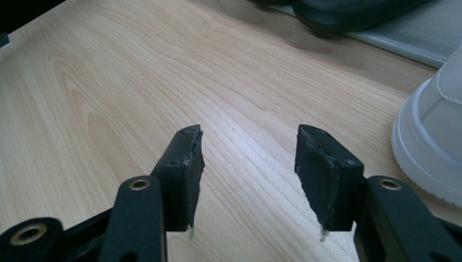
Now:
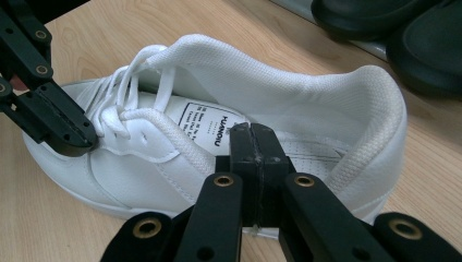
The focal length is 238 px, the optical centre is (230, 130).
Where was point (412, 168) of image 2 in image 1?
[317, 87]
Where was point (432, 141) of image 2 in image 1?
[331, 67]
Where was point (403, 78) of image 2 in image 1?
[305, 23]
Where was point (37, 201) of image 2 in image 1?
[23, 165]
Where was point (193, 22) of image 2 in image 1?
[148, 12]
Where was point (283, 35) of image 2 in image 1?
[223, 11]
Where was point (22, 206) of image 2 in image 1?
[10, 172]
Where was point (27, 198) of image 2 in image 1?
[14, 165]
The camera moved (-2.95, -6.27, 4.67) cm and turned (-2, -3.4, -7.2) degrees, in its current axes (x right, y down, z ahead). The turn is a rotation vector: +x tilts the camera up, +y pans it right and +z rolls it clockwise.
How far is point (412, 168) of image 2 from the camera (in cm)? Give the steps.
In image 1: (317, 87)
Lens distortion: small
Without the rotation = (317, 87) rotated by (2, 3.4, 7.2) degrees = (339, 90)
Parallax in y = 90 - 168 = -78 px
Pixels from centre = 90 - 130 = -40 px
Depth = (focal length * move down - pixels from centre * move ahead) / parallax = (238 * (-6.27) - (-40) * 4.67) / (-78) = (-1492.26 - (-186.8)) / (-78) = -1305.46 / (-78) = 16.7 cm
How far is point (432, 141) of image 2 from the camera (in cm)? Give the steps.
In image 1: (331, 67)
Lens distortion: small
Without the rotation = (331, 67) rotated by (2, 3.4, 7.2) degrees = (357, 71)
Parallax in x = 357 - 432 = -75 px
Pixels from centre = 357 - 230 = 127 px
Depth = (focal length * move right - pixels from centre * move ahead) / parallax = (238 * (-2.95) - 127 * 4.67) / (-75) = (-702.1 - 593.09) / (-75) = -1295.19 / (-75) = 17.3 cm
